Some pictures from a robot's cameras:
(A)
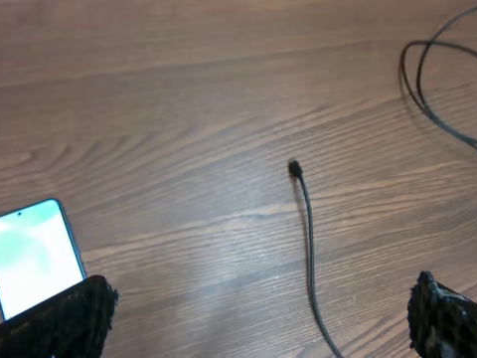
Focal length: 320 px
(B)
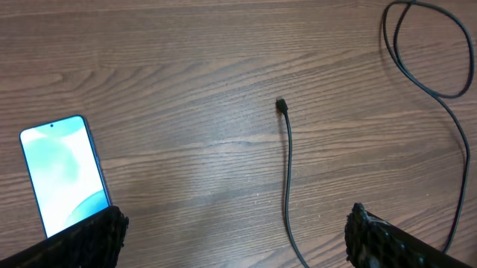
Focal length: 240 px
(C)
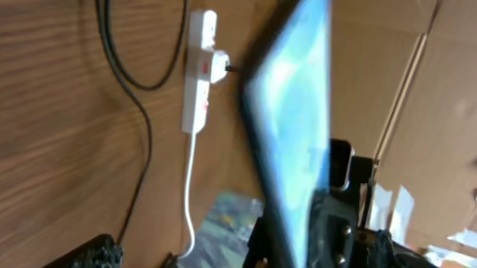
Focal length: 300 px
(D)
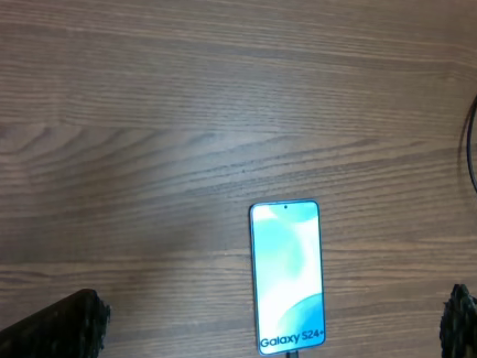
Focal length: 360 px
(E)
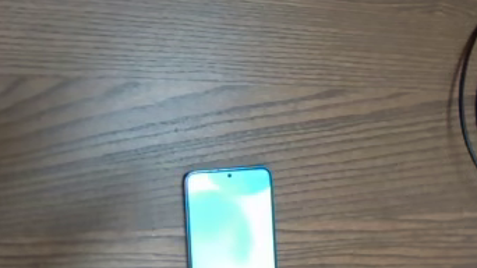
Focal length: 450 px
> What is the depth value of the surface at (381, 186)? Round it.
0.43 m
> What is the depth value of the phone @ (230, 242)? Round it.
0.37 m
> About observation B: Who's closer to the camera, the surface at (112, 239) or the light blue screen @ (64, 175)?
the surface at (112, 239)
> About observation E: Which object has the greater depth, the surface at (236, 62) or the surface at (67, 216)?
the surface at (236, 62)
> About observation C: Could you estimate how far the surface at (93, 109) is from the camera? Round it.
0.31 m
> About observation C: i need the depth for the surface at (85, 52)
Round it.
0.28 m
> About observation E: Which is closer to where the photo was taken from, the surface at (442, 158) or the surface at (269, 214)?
the surface at (269, 214)
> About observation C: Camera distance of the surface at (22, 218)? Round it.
0.26 m
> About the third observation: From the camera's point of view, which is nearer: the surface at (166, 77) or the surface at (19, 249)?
the surface at (19, 249)
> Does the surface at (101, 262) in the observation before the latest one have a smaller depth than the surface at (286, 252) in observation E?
yes
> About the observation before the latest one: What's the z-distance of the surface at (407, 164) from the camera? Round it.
0.41 m
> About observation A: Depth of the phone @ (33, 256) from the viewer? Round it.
0.34 m
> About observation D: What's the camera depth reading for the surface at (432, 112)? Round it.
0.42 m
